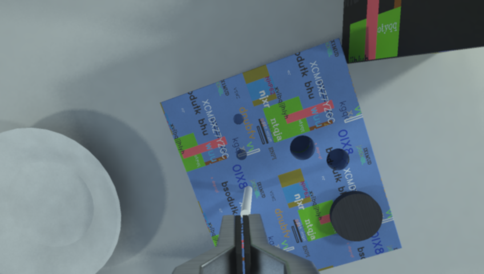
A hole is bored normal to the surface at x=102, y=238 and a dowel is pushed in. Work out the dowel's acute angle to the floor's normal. 28 deg
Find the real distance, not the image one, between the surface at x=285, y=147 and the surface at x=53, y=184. 21.6 cm
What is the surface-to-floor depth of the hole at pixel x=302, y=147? 2.9 cm
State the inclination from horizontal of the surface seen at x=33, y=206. 0 deg
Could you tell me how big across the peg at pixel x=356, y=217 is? 3.6 cm
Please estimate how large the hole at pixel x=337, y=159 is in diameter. 1.6 cm
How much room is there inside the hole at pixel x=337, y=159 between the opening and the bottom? 1.7 cm
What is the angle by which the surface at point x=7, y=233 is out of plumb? 61 deg
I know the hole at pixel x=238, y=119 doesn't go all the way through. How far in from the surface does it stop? 0.3 cm
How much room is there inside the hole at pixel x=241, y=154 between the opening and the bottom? 0.4 cm
